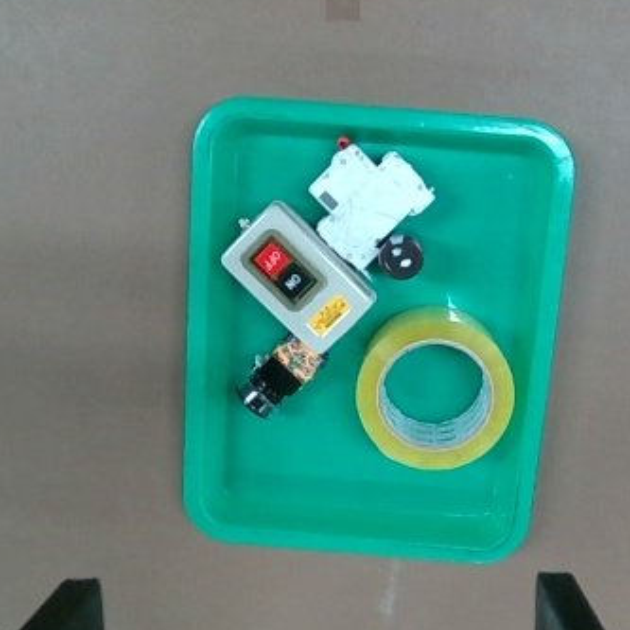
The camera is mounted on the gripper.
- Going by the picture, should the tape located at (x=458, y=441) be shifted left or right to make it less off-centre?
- Left
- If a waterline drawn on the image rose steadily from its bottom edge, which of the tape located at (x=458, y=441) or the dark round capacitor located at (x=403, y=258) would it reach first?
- The tape
